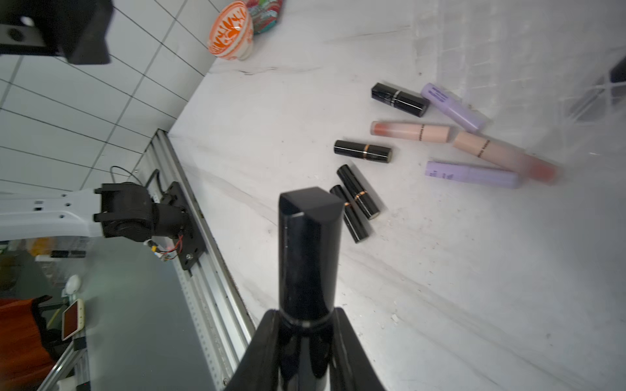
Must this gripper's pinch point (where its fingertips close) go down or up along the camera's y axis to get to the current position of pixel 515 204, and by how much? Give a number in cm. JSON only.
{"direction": "up", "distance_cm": 4.2}

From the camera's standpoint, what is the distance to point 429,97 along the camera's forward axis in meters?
0.28

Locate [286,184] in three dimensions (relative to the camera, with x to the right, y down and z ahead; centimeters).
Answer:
(-3.0, -1.8, 37.4)

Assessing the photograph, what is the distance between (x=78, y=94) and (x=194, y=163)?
0.29 metres

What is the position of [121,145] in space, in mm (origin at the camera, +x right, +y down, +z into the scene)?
(-505, -130, 606)

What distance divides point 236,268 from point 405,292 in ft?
0.90

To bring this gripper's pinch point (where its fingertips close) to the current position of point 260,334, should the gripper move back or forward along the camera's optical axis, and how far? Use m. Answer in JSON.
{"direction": "back", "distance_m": 0.018}

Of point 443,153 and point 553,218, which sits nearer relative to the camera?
point 553,218

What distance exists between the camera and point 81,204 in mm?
331

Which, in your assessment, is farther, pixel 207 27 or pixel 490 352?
pixel 207 27

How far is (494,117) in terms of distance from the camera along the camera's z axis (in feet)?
0.81

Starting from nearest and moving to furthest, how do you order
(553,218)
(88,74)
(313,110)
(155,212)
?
(553,218)
(313,110)
(155,212)
(88,74)

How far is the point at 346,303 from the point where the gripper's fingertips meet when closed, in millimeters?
217

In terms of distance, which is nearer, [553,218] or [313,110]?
[553,218]

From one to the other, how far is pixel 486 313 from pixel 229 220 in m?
0.39

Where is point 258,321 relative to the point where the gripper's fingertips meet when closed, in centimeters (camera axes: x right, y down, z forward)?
(-7.2, 13.6, 25.4)

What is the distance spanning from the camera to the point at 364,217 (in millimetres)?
297

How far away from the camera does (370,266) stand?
28.2 centimetres

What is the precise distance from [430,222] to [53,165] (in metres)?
0.83

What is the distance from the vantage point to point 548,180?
209 millimetres

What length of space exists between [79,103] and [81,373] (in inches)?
25.60

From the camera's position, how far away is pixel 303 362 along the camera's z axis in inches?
2.97

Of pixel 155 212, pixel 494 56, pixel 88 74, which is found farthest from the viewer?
pixel 88 74

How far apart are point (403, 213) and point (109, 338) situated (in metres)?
0.75

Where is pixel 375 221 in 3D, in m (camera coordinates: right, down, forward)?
(0.095, 0.032, 0.291)

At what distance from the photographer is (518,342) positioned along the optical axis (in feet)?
0.67

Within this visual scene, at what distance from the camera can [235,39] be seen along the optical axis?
0.44 m
